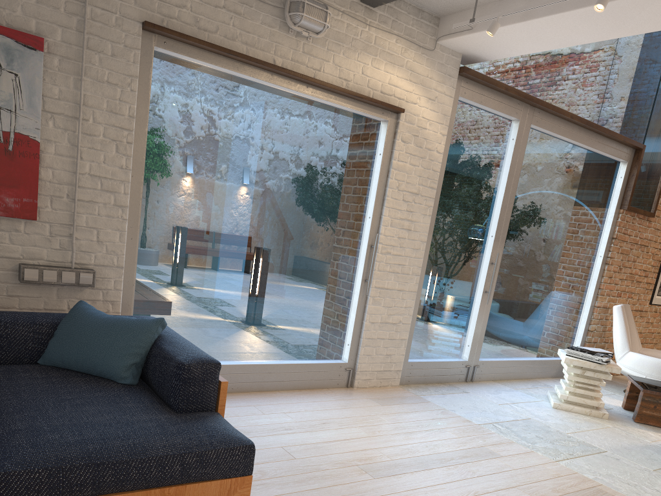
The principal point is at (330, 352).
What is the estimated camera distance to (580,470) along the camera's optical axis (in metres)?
3.84

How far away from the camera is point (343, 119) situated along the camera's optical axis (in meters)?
4.26

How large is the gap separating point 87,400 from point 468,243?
396 centimetres

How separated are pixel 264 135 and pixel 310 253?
36.5 inches

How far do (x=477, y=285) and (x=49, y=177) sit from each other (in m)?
3.93

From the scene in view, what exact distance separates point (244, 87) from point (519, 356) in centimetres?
416

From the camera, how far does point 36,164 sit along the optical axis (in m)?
3.11

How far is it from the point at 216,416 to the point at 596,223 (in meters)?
5.55

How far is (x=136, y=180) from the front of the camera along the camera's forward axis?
349cm

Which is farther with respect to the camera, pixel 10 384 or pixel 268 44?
pixel 268 44

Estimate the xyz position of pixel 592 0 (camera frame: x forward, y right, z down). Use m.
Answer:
(3.39, 1.58, -2.12)

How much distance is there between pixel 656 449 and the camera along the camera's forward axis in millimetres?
4565

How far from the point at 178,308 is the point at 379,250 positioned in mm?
1729

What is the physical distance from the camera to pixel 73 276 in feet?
10.9

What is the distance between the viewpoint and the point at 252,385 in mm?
4369

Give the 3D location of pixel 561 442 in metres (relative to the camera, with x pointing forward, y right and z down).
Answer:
(4.36, 1.79, 0.70)

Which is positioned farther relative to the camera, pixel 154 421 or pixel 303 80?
pixel 303 80

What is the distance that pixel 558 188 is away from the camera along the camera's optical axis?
19.4ft

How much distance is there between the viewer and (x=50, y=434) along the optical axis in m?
2.13

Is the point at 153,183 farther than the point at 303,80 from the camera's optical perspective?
No

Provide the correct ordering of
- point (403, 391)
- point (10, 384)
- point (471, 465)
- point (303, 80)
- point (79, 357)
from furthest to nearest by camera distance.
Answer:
point (403, 391) → point (303, 80) → point (471, 465) → point (79, 357) → point (10, 384)

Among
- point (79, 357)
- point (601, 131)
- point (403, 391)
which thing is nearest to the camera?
point (79, 357)

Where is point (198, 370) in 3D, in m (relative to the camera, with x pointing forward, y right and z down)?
(2.64, -0.62, 0.08)
